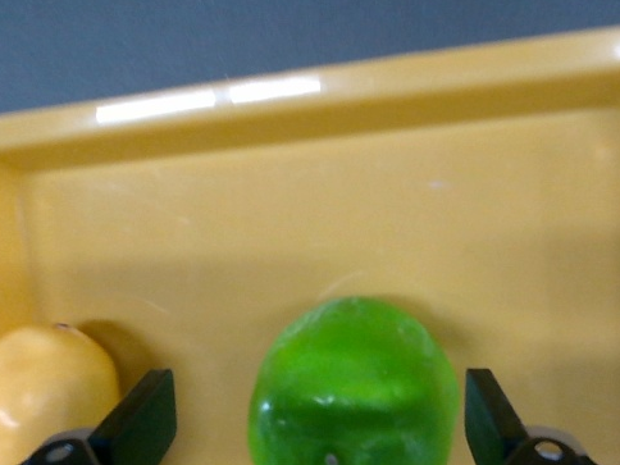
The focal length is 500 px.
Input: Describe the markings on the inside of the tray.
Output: The smooth inside of the tray has a few faint, pale scuffs and scratches.
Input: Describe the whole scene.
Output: A gripper with two black fingers is positioned over a shiny yellow tray. A glossy green, rounded object that looks like a fruit sits between the fingers, and a yellow fruit-like object is partly visible at the left. Beyond the tray's rim is a plain dark blue-grey surface.
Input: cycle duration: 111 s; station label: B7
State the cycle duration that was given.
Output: The cycle duration given is 111 s.
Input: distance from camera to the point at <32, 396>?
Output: Its depth is about 7.9 inches.
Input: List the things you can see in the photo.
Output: A glossy green fruit-like object, a yellow rounded fruit-like object, a yellow tray, a dark blue-grey surface and two black gripper fingers are in view.
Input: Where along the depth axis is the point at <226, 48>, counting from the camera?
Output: It's roughly 8.6 inches from the lens.
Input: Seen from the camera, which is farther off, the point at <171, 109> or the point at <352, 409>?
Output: The point at <171, 109> is farther.
